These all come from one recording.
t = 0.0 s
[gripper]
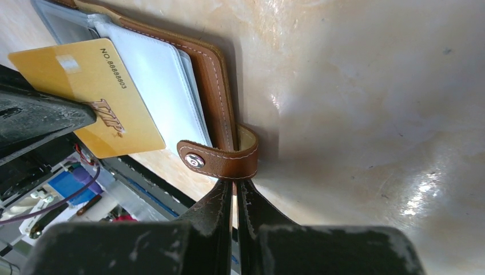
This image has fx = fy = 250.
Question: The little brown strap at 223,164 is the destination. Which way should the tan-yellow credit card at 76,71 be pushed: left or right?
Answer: Right

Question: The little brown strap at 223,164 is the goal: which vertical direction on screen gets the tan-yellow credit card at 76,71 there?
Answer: Down

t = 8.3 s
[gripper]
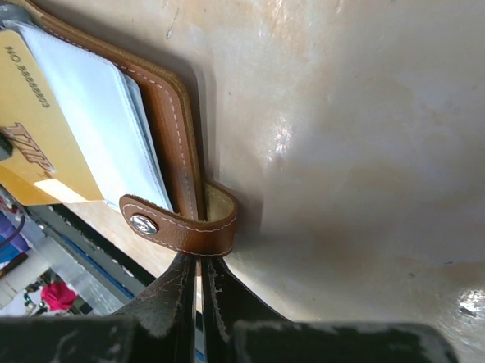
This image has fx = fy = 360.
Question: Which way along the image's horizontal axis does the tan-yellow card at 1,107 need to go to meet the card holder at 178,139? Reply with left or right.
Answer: Right

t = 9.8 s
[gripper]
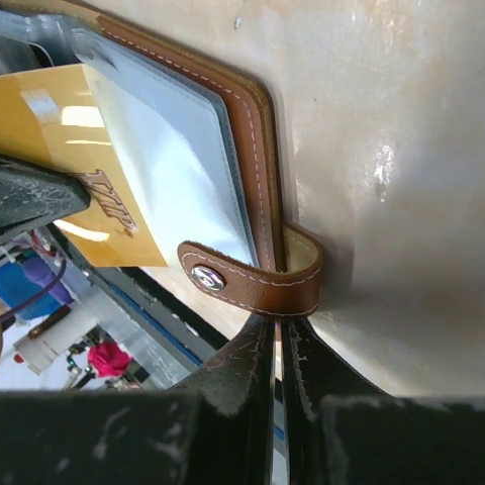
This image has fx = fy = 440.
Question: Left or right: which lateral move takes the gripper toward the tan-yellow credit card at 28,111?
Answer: Left

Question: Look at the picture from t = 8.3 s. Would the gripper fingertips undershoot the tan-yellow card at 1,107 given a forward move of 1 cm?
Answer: Yes

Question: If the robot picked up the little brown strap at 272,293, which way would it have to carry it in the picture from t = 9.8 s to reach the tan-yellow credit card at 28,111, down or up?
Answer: Up

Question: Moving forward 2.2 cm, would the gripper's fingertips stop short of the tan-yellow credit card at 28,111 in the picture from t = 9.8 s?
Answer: Yes

